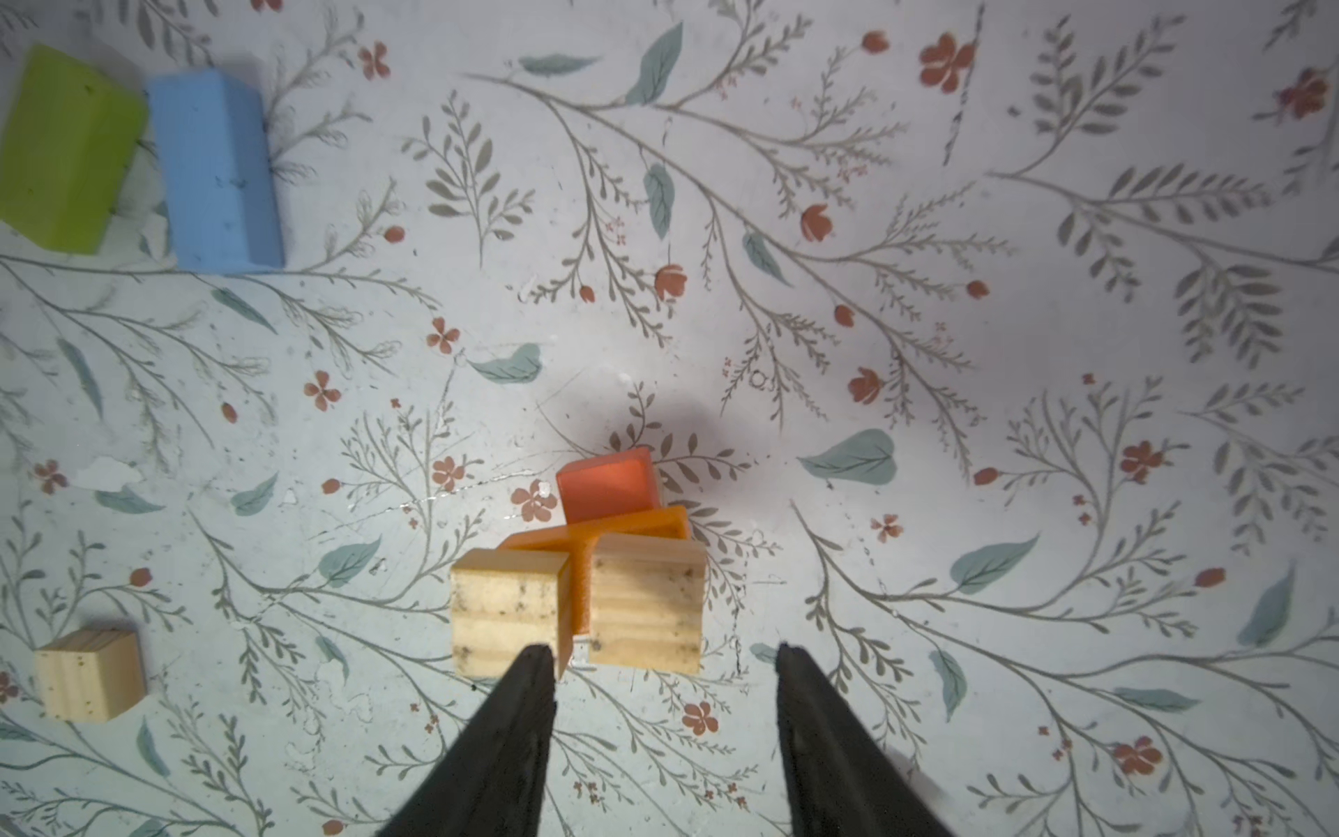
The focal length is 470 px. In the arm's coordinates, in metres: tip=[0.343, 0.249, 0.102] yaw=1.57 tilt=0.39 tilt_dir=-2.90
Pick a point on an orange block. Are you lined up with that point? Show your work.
Orange block: at (573, 580)
Going straight down, the gripper lands at: (670, 607)
Offset right in the image ≈ -0.028 m
Offset up in the image ≈ 0.001 m
Image right, in the arm's axes = (cos(yaw), sin(yaw)) = (cos(1.57), sin(1.57)) = (0.001, 1.000)
Image up, in the arm's axes = (-sin(yaw), cos(yaw)) = (-1.000, 0.001)
Move = offset right × image right + offset up × image up = -0.028 × (0.001, 1.000) + 0.001 × (-1.000, 0.001) = (-0.001, -0.028) m
Goal = tip + move = (0.343, 0.249) + (-0.001, -0.028) = (0.342, 0.221) m
Distance to move = √((-0.001)² + (-0.028)²) = 0.028 m
Lined up (within 0.02 m)? 0.028 ≥ 0.02, so no
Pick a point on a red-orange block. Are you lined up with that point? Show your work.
Red-orange block: at (608, 483)
Going straight down, the gripper lands at: (670, 607)
Offset right in the image ≈ -0.021 m
Offset up in the image ≈ 0.023 m
Image right, in the arm's axes = (cos(yaw), sin(yaw)) = (cos(1.57), sin(1.57)) = (0.001, 1.000)
Image up, in the arm's axes = (-sin(yaw), cos(yaw)) = (-1.000, 0.001)
Move = offset right × image right + offset up × image up = -0.021 × (0.001, 1.000) + 0.023 × (-1.000, 0.001) = (-0.023, -0.021) m
Goal = tip + move = (0.343, 0.249) + (-0.023, -0.021) = (0.320, 0.228) m
Distance to move = √((-0.023)² + (-0.021)²) = 0.031 m
Lined up (within 0.02 m)? 0.031 ≥ 0.02, so no
